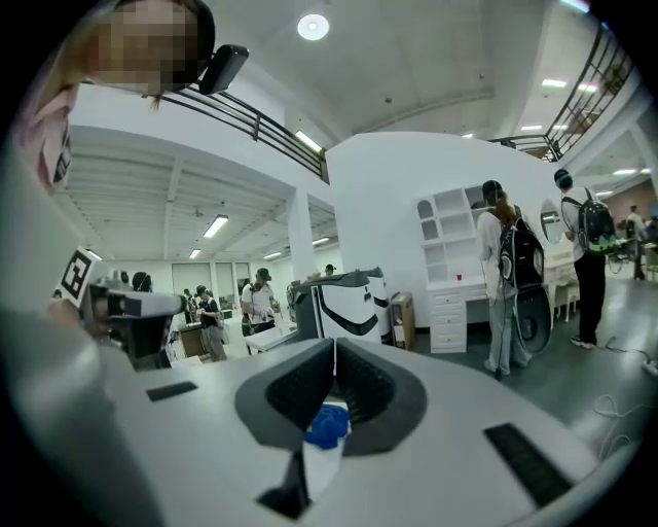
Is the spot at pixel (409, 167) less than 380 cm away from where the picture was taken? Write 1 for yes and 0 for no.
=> 1
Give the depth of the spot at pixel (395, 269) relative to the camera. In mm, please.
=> I'd estimate 2158 mm.
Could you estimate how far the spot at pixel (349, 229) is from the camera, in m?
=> It's about 2.592 m away.
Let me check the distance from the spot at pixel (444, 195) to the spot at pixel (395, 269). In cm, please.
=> I'd say 120.6 cm.
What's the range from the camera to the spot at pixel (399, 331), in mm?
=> I'd estimate 1550 mm.
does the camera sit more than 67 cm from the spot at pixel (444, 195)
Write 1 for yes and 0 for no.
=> 1
